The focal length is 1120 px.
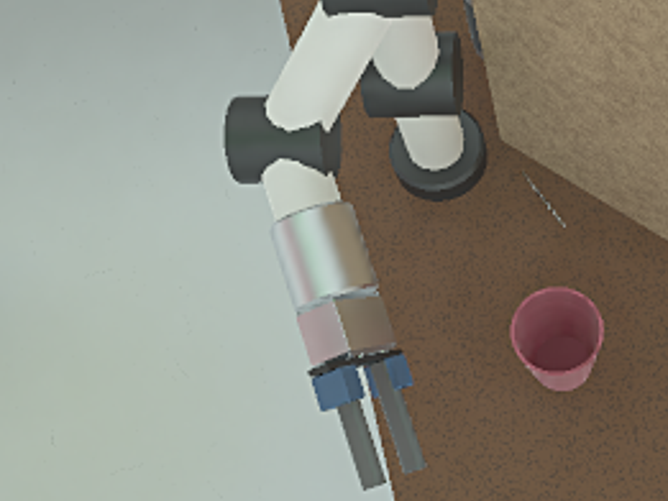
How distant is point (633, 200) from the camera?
1.03 meters

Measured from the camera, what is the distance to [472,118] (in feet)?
3.64

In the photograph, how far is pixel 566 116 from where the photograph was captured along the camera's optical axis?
0.97 metres

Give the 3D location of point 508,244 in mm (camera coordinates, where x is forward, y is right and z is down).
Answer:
(1088, 172, -6)

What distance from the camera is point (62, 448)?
6.446 feet

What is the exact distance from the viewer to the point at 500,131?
1115 millimetres

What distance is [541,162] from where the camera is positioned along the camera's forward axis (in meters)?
1.11

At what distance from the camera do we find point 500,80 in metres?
1.01

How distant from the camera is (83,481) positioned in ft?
6.34

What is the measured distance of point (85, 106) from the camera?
7.294ft
